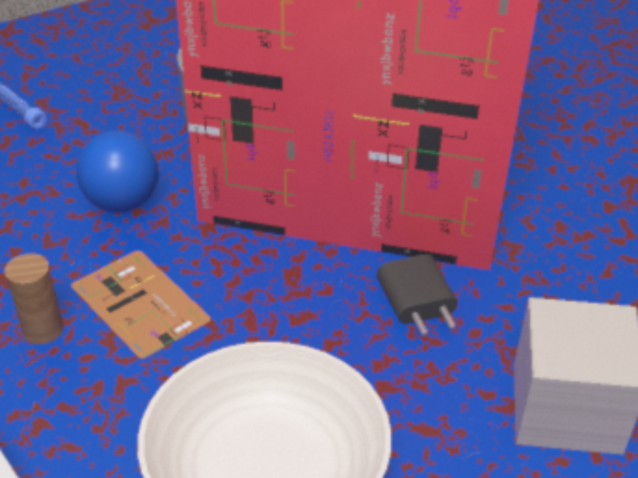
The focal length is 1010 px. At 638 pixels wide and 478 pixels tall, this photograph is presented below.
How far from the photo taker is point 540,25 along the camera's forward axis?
92.6 cm

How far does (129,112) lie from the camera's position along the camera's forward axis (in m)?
0.817

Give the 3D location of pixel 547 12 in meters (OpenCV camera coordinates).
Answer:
(0.210, -0.207, 0.944)

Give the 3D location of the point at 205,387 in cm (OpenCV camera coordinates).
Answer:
(-6.6, 8.6, 58.0)

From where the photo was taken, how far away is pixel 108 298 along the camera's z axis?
2.159 feet

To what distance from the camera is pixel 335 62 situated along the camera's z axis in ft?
1.989

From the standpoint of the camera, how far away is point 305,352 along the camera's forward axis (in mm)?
586

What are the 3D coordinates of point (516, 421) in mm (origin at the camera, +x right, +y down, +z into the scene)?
(115, 106, 582)

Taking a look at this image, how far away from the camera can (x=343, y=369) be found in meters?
0.576

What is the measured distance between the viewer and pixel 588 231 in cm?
71.5

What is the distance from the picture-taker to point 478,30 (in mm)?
571

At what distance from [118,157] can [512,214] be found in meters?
0.280

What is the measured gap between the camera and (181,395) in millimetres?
570
